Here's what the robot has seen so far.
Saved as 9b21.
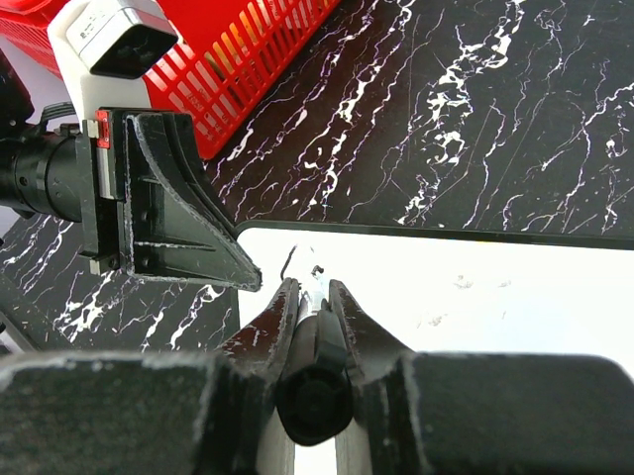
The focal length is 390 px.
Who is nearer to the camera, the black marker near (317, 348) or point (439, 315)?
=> The black marker near (317, 348)
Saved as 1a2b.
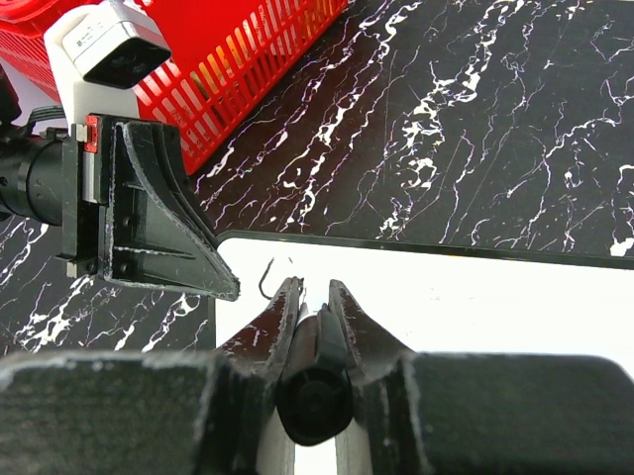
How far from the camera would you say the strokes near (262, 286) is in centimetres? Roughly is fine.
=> Approximately 24 cm
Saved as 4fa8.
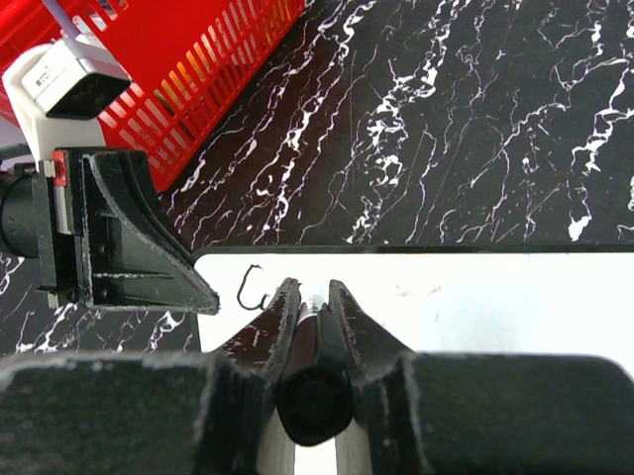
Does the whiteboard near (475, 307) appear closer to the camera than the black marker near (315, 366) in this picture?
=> No
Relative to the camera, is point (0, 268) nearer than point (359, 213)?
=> No
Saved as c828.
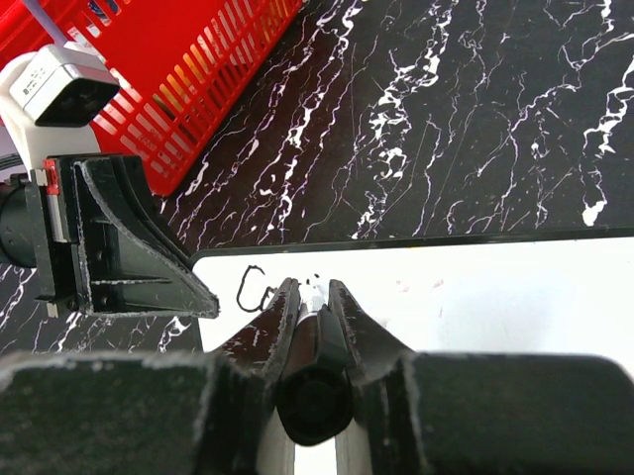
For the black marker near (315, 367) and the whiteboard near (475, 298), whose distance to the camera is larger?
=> The whiteboard
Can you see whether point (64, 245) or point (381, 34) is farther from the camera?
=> Point (381, 34)
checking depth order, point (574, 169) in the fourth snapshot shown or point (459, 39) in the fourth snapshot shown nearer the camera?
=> Point (574, 169) in the fourth snapshot shown
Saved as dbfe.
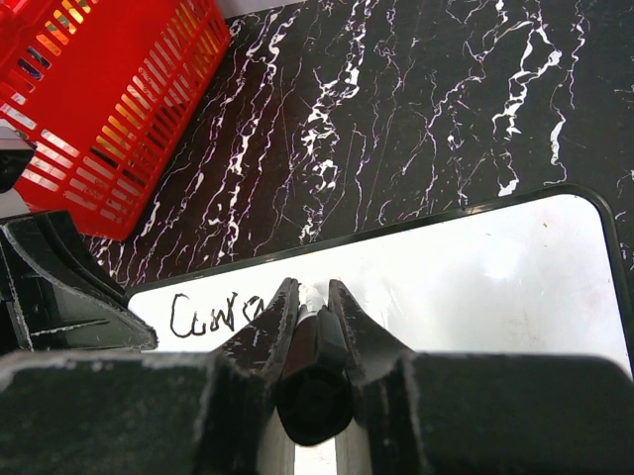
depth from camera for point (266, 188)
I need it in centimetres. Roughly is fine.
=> Approximately 46 cm
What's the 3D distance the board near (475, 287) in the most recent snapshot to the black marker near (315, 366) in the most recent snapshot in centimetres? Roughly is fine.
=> Approximately 15 cm
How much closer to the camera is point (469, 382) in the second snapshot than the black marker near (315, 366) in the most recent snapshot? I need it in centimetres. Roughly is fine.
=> 4 cm
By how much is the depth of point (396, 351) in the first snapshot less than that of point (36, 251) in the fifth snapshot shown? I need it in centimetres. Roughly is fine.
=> 16 cm
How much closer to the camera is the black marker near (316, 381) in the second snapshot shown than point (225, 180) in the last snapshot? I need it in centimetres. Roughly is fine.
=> 42 cm
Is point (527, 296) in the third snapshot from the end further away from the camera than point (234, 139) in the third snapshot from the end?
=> No
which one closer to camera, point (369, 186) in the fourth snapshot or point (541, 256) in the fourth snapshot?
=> Point (541, 256) in the fourth snapshot
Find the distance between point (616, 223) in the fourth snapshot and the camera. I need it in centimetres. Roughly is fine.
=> Approximately 32 cm
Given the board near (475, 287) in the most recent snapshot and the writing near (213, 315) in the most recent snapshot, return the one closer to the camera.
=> The board
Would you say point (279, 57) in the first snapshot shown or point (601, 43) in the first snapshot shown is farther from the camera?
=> Point (279, 57) in the first snapshot shown
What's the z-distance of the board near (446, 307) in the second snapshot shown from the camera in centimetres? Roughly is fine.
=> Approximately 21 cm
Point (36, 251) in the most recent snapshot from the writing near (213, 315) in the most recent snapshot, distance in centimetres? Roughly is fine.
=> Approximately 12 cm
